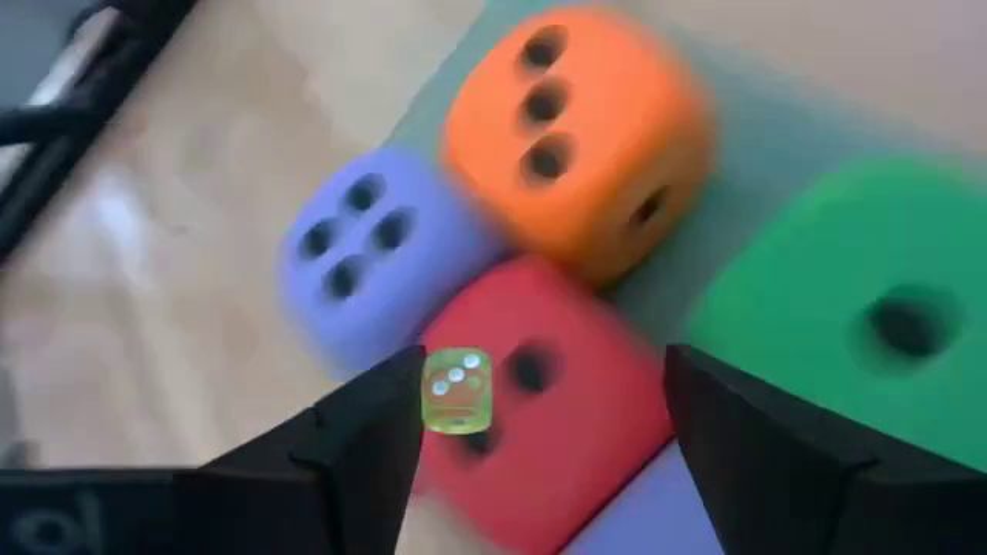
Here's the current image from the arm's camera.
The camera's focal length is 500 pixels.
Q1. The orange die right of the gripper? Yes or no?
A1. Yes

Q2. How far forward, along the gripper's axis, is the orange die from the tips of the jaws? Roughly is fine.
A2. 8 cm

